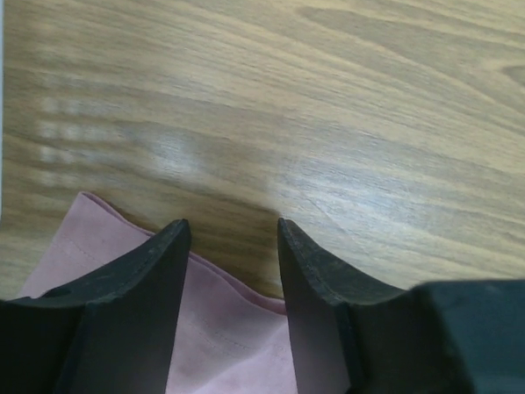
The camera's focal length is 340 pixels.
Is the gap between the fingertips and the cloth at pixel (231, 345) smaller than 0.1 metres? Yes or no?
Yes
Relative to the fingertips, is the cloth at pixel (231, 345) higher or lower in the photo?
Lower
